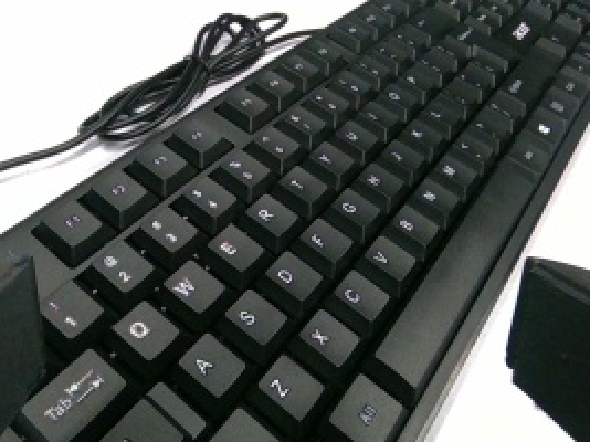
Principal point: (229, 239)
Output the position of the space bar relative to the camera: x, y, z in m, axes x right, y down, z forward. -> (0.052, 0.031, 0.136)
